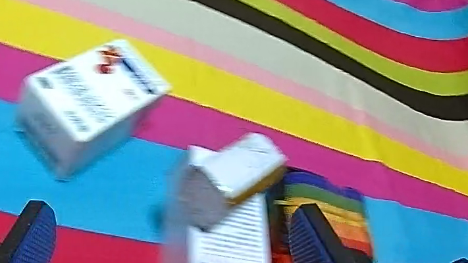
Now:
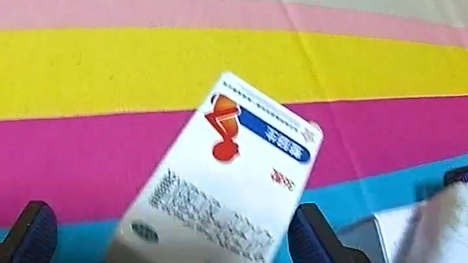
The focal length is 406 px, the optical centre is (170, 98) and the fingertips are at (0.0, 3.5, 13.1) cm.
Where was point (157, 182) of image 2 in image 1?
[59, 67]
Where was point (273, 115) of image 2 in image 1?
[141, 66]
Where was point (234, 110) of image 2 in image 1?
[119, 55]
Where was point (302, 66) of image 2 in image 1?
[189, 78]
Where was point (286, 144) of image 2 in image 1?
[141, 81]
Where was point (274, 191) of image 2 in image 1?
[122, 97]
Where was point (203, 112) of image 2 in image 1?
[100, 48]
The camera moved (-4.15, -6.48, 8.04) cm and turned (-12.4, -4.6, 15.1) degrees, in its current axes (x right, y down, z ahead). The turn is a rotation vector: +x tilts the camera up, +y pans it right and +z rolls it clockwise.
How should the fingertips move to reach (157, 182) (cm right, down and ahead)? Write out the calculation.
Same point in image 1: (59, 67)
Lens distortion: small
Corrected for the turn = (59, 67) rotated by (12.4, 4.6, -15.1) degrees = (74, 5)
Shift in y = 5 - 182 = -177 px
Pixels from centre = 5 - 98 = -93 px
Depth = (focal length * move down - pixels from centre * move ahead) / shift = (406 * (-6.48) - (-93) * 8.04) / (-177) = (-2630.88 - (-747.72)) / (-177) = -1883.16 / (-177) = 10.6 cm
Right of the camera = (x - centre x) * depth / focal length = (157 - 170) * 10.6 / 406 = -0.3 cm
Down from the camera = (y - centre y) * depth / focal length = (182 - 98) * 10.6 / 406 = 2.2 cm
Offset = (right, down, depth) - fingertips = (-0.3, 2.2, 10.6) - (0.0, 3.5, 13.1) = (-0.3, -1.3, -2.5) cm
Between the fingers? no
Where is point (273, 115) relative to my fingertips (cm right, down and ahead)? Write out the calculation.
Same point in image 1: (141, 66)
Lens distortion: small
Corrected for the turn = (141, 66) rotated by (12.4, 4.6, -15.1) degrees = (153, -19)
Shift in y = -19 - 115 = -134 px
Pixels from centre = -19 - 98 = -117 px
Depth = (focal length * move down - pixels from centre * move ahead) / shift = (406 * (-6.48) - (-117) * 8.04) / (-134) = (-2630.88 - (-940.68)) / (-134) = -1690.2 / (-134) = 12.6 cm
Right of the camera = (x - centre x) * depth / focal length = (273 - 170) * 12.6 / 406 = 3.2 cm
Down from the camera = (y - centre y) * depth / focal length = (115 - 98) * 12.6 / 406 = 0.5 cm
Offset = (right, down, depth) - fingertips = (3.2, 0.5, 12.6) - (0.0, 3.5, 13.1) = (3.2, -3.0, -0.5) cm
Between the fingers? no
